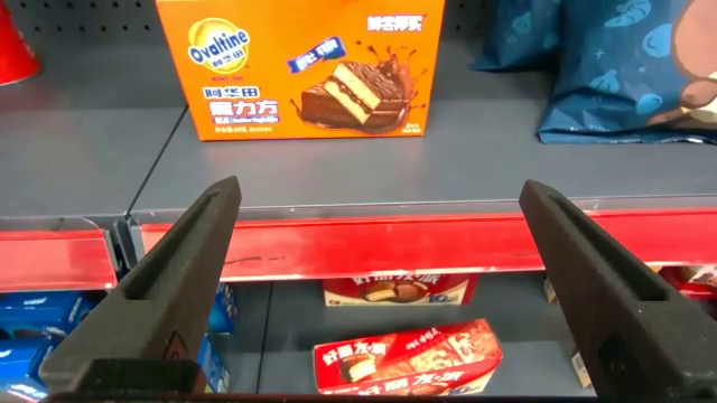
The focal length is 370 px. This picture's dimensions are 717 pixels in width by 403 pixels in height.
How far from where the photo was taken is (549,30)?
1.326ft

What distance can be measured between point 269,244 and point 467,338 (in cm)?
37.4

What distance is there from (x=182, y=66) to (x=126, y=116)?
0.344ft

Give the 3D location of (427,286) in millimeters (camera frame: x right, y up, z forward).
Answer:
(121, -145, 632)

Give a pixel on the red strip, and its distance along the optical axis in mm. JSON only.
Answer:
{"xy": [370, 241], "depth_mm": 239}

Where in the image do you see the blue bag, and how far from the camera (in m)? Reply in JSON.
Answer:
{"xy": [627, 56], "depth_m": 0.261}

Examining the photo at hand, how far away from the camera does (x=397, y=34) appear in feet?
0.797

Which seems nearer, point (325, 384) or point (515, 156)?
point (515, 156)

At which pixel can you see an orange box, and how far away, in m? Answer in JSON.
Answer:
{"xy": [297, 67], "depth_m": 0.254}

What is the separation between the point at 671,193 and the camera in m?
0.243

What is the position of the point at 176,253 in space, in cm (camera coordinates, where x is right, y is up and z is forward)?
(-4.4, -1.2, 8.7)

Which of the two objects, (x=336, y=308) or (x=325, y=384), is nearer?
(x=325, y=384)

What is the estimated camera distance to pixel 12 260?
22.9cm

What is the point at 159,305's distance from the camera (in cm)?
7.2

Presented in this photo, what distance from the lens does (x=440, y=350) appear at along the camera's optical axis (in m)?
0.491

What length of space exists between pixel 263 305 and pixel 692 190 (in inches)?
23.80

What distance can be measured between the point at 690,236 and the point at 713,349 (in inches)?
9.58

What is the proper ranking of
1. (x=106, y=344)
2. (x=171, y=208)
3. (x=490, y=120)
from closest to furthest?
(x=106, y=344)
(x=171, y=208)
(x=490, y=120)

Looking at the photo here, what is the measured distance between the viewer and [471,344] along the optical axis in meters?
0.497

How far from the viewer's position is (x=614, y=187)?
0.249 m
